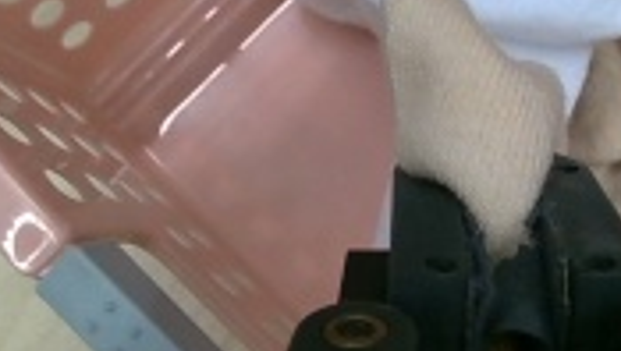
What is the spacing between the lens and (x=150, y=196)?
194 mm

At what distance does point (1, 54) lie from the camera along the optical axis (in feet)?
0.609

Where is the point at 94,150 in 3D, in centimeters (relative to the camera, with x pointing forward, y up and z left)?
(18.9, 0.6, 5.0)

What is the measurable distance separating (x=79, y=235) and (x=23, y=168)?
0.016 m

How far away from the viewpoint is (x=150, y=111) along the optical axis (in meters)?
0.224

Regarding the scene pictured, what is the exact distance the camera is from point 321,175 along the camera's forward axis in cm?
21.6

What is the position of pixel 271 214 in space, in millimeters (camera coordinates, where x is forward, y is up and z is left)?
(217, -11, 10)

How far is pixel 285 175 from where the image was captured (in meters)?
0.218

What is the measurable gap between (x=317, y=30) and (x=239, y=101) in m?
0.030

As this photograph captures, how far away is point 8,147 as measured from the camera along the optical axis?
148mm

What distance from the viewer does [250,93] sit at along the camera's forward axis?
22.2 centimetres

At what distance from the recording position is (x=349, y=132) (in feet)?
0.712

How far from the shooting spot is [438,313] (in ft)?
0.265

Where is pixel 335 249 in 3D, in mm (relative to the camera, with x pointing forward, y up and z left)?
(213, -20, -8)
